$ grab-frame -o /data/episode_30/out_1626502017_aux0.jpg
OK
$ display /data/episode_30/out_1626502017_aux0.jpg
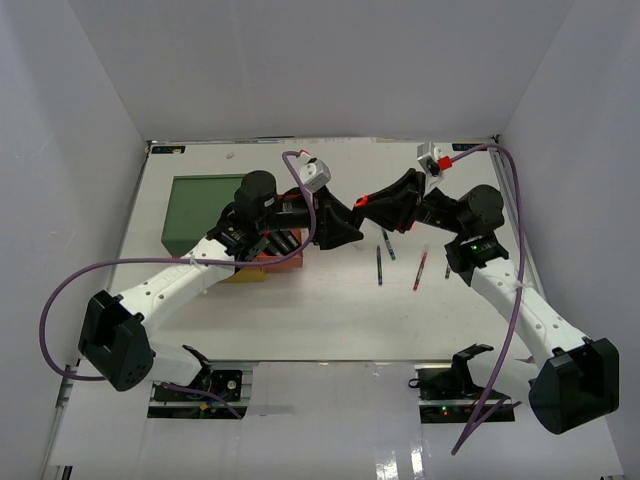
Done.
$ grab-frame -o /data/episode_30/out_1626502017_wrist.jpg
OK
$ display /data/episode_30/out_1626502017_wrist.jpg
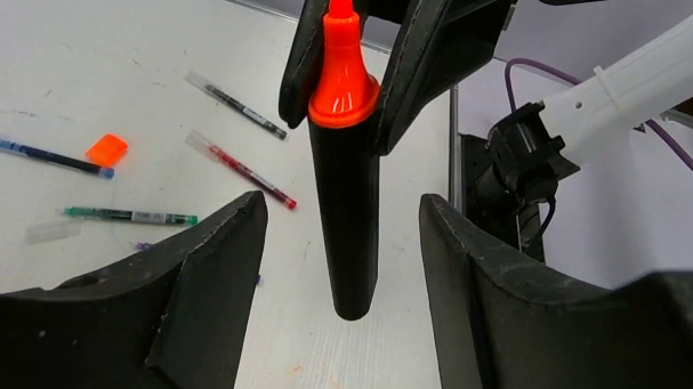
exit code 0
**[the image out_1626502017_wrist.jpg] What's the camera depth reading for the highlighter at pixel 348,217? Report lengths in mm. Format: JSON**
{"estimate_mm": 122}

